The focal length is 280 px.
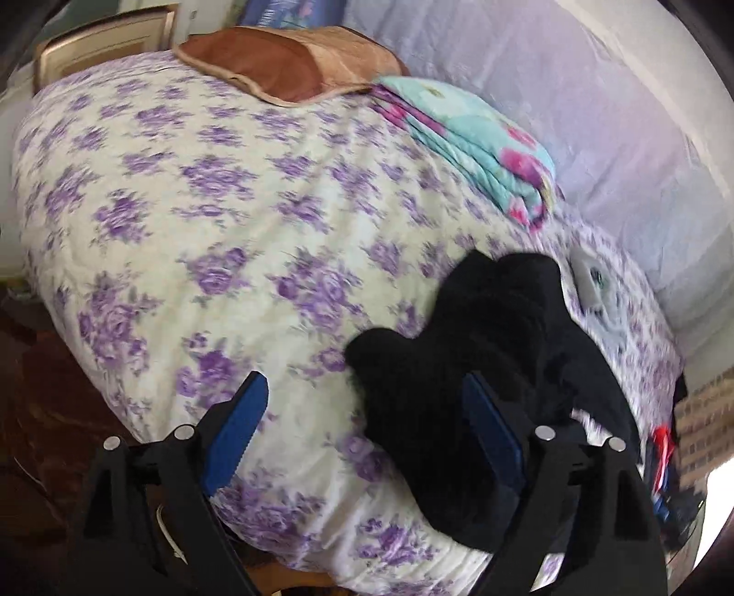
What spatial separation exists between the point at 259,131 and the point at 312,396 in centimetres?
31.2

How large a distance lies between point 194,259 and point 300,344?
0.307 ft

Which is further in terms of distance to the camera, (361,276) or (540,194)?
(540,194)

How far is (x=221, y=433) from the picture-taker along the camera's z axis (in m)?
0.07

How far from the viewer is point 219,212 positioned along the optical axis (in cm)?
19.6

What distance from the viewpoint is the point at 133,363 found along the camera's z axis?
12.1 cm

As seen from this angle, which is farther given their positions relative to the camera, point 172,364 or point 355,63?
point 355,63

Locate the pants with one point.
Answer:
(482, 367)

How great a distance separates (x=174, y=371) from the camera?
12.9 centimetres

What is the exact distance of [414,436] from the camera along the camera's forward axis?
0.14 meters

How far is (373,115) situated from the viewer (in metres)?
0.44

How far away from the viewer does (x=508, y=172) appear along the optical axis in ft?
1.45

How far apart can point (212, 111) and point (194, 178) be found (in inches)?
6.62

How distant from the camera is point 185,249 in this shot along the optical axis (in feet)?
0.54

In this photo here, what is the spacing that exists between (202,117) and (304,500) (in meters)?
0.41

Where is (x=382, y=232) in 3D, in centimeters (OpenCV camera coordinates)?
(1.9, -6.9, 27.4)

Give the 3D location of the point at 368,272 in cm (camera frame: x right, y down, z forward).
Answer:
(0.4, -2.5, 23.7)

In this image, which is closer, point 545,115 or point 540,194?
point 540,194
